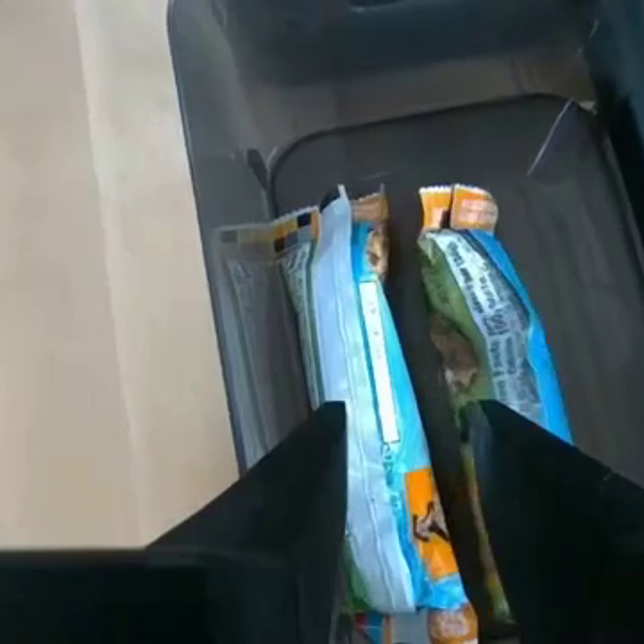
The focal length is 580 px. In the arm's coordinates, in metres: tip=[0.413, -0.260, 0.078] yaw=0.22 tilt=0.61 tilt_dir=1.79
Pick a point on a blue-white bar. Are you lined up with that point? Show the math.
Blue-white bar: pixel (381, 519)
Spot straight below the gripper: (391, 437)
Error right in the picture ~ -0.003 m
Error up in the picture ~ -0.021 m
Picture right, in the arm's axes = (cos(yaw), sin(yaw)) = (cos(0.22), sin(0.22)) = (0.976, 0.218)
Picture up, in the arm's axes = (-sin(yaw), cos(yaw)) = (-0.218, 0.976)
Move = error right * picture right + error up * picture up = -0.003 * (0.976, 0.218) + (-0.021) * (-0.218, 0.976) = (0.002, -0.021) m
Target = tip + move = (0.413, -0.260) + (0.002, -0.021) = (0.415, -0.281) m
Length of the move = sqrt(0.002**2 + (-0.021)**2) = 0.021 m
Lined up (within 0.02 m)? 0.021 >= 0.02, so no
